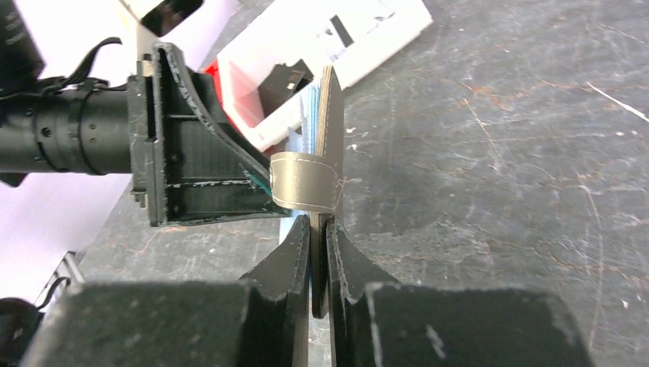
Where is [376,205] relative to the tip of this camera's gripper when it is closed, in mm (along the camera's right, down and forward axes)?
(52, 2, 157)

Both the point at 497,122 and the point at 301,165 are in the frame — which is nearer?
the point at 301,165

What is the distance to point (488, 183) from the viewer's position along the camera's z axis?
257 millimetres

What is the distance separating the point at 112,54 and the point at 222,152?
65.9cm

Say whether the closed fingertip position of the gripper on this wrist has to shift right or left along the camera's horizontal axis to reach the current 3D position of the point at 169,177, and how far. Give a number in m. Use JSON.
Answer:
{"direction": "left", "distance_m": 0.086}

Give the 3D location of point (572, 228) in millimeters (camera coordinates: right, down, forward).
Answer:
(163, 28, 214)

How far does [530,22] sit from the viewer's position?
0.981 feet

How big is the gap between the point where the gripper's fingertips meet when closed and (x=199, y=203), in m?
0.089

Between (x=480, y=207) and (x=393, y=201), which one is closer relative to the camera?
(x=480, y=207)

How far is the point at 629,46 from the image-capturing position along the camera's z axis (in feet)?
0.797

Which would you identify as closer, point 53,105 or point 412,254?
point 53,105

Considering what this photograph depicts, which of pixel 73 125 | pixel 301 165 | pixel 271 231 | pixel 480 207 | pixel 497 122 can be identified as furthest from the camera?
pixel 271 231

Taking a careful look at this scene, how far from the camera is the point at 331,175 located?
0.130 metres

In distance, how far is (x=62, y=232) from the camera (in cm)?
68.2

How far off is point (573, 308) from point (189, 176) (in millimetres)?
242

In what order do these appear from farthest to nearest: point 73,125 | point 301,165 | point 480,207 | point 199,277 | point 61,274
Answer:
point 61,274, point 199,277, point 480,207, point 73,125, point 301,165

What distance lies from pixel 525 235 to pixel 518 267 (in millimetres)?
23

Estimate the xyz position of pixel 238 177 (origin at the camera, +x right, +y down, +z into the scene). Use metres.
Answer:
(-0.052, -0.004, 0.203)

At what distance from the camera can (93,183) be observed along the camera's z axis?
0.702 m

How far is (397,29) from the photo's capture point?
1.134ft

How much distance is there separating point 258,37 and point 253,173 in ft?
1.113

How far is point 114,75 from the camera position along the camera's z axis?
688 millimetres

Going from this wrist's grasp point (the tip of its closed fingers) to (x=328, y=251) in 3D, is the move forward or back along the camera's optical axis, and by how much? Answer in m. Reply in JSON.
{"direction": "back", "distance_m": 0.047}

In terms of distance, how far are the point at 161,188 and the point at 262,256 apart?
0.646ft

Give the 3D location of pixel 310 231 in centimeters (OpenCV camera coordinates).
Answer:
(-0.5, 1.7, 12.4)

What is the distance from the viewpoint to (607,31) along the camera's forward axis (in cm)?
25.7

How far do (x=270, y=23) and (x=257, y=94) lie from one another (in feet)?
0.338
